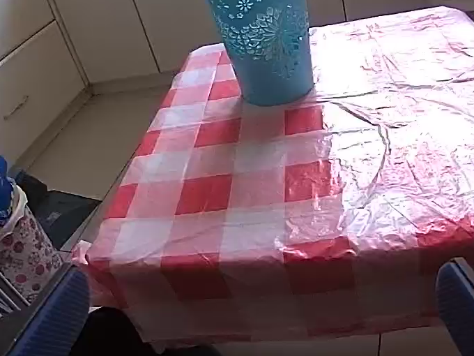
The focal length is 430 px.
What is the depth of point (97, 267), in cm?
38.7
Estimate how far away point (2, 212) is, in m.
0.773
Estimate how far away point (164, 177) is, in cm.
48.2
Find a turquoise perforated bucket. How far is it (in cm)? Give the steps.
Pixel: (267, 37)
Opposite edges: (220, 38), (308, 31)
Size in the image = sqrt((308 - 220)**2 + (38 - 31)**2) = 88 px
Physical size ~ 11.0 cm
Depth = focal length * physical size / size in the image = 430 * 11.0 / 88 = 53.8 cm
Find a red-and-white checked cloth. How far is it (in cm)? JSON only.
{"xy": [345, 169], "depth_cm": 42.5}
